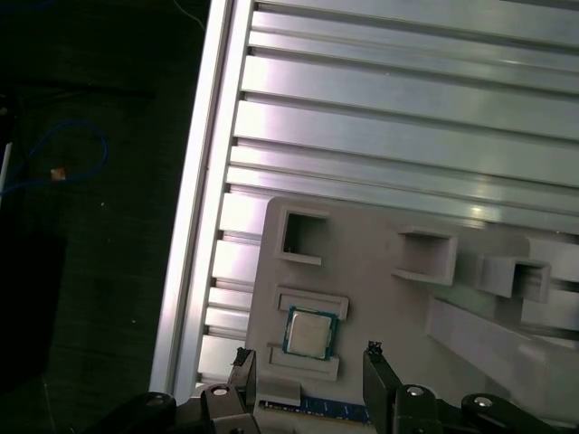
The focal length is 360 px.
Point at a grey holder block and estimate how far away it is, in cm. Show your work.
Pixel: (286, 297)
Edges: (274, 297), (348, 308)
Span in the image = √((348 − 274)² + (308 − 297)²) = 75 px
Actual span ≈ 5.8 cm
Distance = focal length × actual span ÷ span in the image = 360 × 5.8 ÷ 75 = 27.8 cm
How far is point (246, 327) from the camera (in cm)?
29.6
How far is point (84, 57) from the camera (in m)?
1.20
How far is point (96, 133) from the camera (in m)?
1.19
